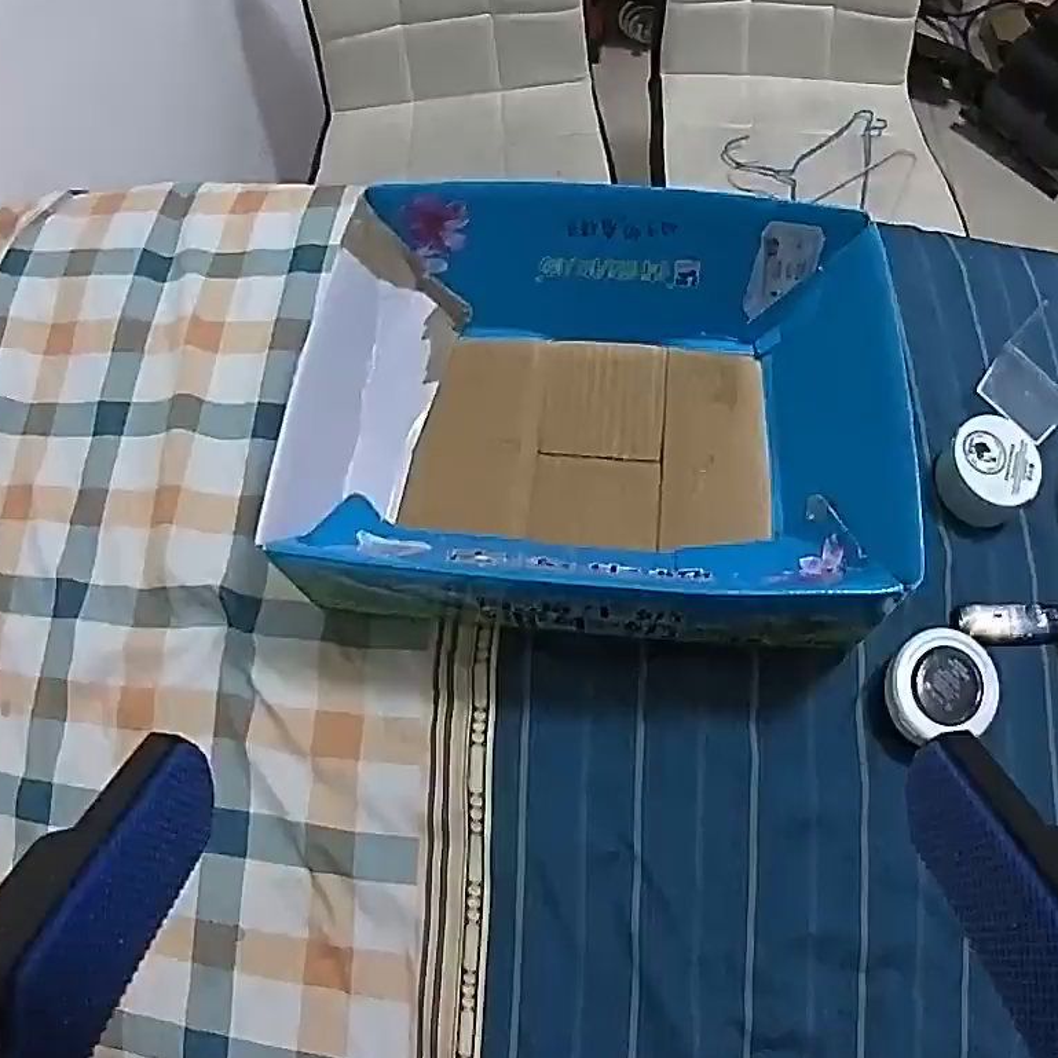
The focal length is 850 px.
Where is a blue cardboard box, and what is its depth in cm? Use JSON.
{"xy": [449, 277], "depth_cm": 55.2}
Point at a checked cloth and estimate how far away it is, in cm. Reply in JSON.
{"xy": [36, 575], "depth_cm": 52.0}
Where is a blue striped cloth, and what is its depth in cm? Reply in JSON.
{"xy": [724, 941], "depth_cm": 41.3}
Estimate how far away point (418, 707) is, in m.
0.477
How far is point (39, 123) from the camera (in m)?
0.710
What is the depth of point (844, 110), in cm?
110.3
